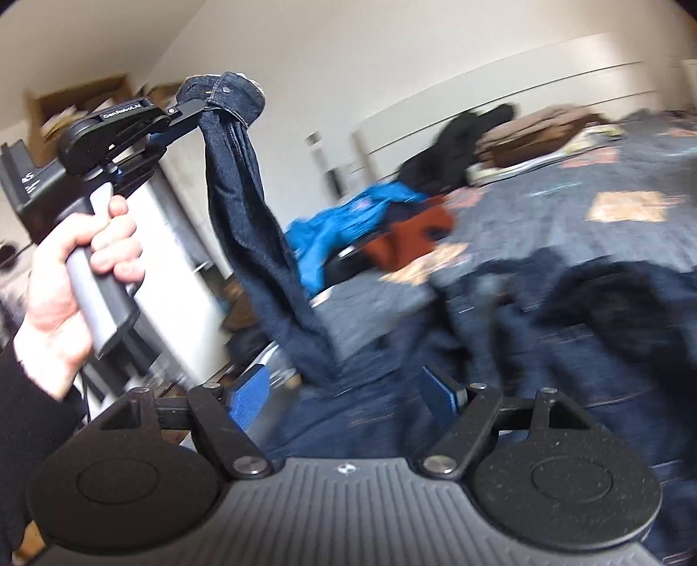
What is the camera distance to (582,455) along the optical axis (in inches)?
1.93

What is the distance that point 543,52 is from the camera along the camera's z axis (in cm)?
99.7

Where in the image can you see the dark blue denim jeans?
(244, 204)

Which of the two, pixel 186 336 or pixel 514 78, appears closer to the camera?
pixel 514 78

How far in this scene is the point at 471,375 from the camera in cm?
33.7

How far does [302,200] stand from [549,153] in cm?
156.6

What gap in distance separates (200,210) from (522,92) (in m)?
2.010

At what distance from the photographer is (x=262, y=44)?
1599mm

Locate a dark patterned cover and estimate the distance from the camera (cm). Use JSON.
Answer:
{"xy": [544, 209], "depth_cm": 68.3}

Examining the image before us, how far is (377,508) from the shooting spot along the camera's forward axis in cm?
4.6

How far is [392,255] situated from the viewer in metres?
0.819

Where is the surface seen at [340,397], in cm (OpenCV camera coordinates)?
(-0.5, 13.9, 42.9)

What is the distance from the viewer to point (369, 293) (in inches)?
30.20

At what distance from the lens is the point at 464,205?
1.026 meters

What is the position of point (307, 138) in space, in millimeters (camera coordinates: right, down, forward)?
(-228, -976, 1864)

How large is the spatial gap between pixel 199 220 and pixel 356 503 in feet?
6.818

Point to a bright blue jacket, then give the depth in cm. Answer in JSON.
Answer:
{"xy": [343, 226], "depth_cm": 99.4}

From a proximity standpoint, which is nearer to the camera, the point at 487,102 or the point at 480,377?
the point at 480,377

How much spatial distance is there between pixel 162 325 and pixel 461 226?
1.588m
